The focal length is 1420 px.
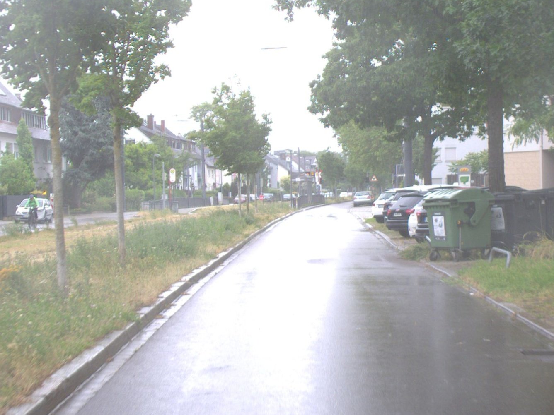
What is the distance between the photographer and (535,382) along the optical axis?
37.2 feet

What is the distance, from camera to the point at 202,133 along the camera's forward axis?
189ft

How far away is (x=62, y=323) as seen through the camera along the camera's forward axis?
13253 mm

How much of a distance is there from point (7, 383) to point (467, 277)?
565 inches

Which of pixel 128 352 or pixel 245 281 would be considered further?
pixel 245 281

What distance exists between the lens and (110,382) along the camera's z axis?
36.5 feet

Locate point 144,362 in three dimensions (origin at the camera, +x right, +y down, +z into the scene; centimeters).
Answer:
(-114, 133, 1223)

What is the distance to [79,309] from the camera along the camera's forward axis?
14.6 metres

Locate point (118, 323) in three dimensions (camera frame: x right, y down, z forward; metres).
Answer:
(-1.56, 1.14, 13.98)

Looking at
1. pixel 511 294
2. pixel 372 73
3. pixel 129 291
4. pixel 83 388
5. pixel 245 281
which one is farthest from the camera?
pixel 372 73

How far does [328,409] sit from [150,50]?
1318 centimetres

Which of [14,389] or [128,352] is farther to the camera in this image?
[128,352]

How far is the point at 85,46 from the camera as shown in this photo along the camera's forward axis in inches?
649

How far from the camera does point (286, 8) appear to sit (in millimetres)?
32510

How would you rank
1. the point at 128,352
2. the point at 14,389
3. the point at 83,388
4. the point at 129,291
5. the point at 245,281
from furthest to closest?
the point at 245,281
the point at 129,291
the point at 128,352
the point at 83,388
the point at 14,389

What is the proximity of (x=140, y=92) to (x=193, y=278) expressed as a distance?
133 inches

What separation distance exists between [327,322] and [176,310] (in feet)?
8.64

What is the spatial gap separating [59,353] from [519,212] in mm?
18374

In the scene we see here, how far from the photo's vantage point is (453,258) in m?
28.8

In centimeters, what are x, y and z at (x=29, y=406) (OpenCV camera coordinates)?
(-159, 127, 914)

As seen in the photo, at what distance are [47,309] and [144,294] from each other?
136 inches

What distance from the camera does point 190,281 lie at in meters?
21.3

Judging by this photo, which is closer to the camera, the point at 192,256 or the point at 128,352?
the point at 128,352
